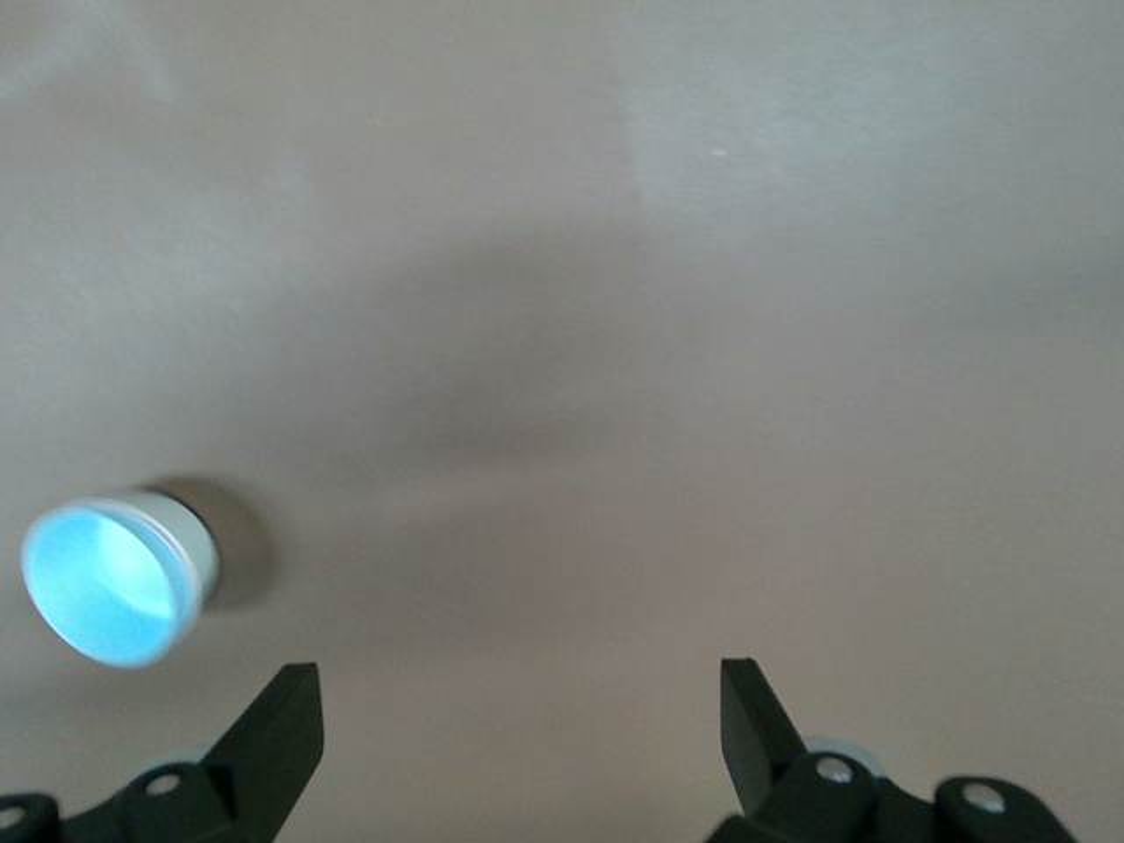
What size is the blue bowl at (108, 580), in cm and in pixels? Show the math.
Real span ≈ 12.5 cm
Opposite edges: (66, 505), (182, 637)
Span in the image = √((182 − 66)² + (637 − 505)²) = 176 px
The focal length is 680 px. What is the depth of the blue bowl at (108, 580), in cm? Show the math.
Depth = focal length × real span ÷ span in the image = 680 × 12.5 ÷ 176 = 48.3 cm
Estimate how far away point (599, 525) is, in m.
0.501
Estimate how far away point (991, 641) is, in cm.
49.7
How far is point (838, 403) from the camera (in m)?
0.450
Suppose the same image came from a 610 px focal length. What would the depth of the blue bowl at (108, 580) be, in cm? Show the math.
Depth = focal length × real span ÷ span in the image = 610 × 12.5 ÷ 176 = 43.3 cm
